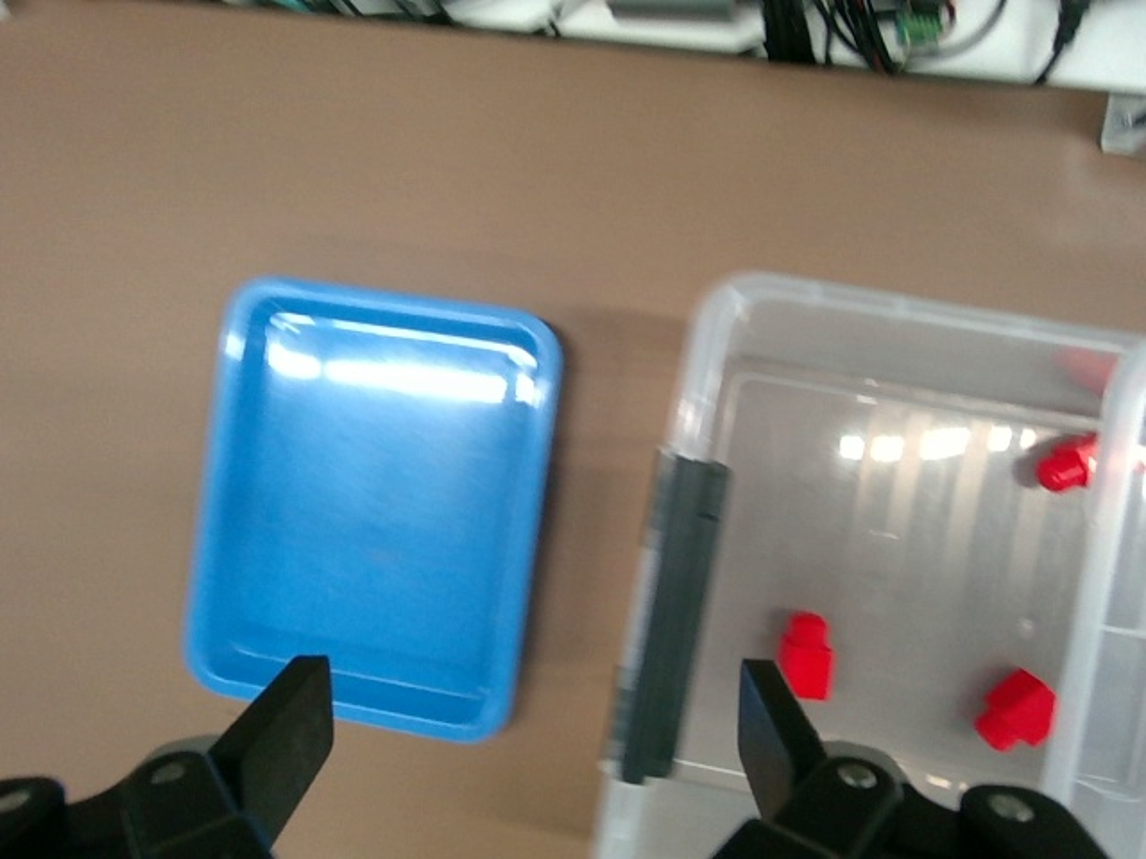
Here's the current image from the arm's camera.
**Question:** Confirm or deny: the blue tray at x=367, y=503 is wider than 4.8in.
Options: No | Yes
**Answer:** Yes

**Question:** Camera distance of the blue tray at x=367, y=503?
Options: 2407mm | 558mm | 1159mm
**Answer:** 558mm

